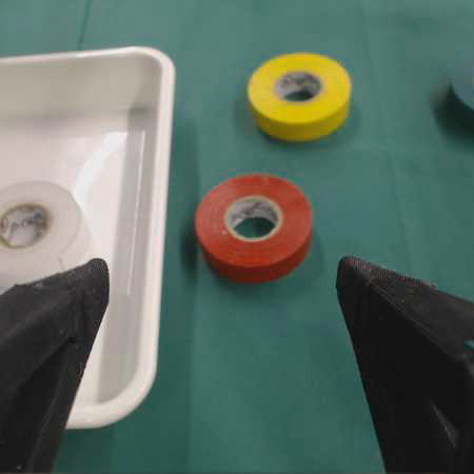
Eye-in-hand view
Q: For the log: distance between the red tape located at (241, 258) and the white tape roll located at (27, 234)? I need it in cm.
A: I'd say 14.7 cm.
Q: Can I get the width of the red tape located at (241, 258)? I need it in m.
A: It measures about 0.073 m.
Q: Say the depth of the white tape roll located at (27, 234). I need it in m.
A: Around 0.447 m.
